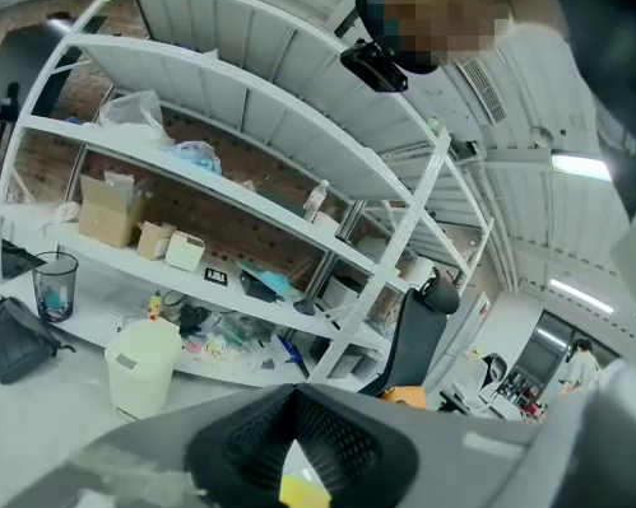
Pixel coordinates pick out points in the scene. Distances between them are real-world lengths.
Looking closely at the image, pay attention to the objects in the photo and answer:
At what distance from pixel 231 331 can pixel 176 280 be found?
20.43 inches

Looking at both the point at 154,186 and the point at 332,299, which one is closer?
the point at 154,186

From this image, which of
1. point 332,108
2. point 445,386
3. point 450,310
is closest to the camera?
point 450,310

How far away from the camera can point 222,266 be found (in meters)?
0.99

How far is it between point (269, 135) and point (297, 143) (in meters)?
0.18

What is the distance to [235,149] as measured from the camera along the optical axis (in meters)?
1.11

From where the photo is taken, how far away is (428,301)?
77.6cm

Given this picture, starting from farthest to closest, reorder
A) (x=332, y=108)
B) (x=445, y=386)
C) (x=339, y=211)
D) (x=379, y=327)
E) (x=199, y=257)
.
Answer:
1. (x=445, y=386)
2. (x=339, y=211)
3. (x=379, y=327)
4. (x=332, y=108)
5. (x=199, y=257)

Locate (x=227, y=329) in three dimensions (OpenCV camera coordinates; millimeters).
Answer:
(-521, 431, 975)

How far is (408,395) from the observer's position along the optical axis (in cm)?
72.2

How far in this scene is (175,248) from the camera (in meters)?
0.64

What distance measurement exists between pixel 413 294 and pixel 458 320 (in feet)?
5.40

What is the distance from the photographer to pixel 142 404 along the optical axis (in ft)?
1.14

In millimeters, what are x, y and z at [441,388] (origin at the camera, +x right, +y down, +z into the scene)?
(1668, 1641, 1935)

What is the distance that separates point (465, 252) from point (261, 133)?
5.623 feet

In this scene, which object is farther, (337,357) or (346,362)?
(346,362)

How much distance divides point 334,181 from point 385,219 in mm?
484

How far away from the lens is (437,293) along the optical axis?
30.27 inches

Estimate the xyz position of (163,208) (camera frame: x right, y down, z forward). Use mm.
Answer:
(-955, -330, 990)

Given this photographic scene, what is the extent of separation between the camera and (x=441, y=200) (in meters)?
1.45

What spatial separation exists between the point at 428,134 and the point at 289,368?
156.6cm

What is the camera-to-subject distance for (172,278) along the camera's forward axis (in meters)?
0.60
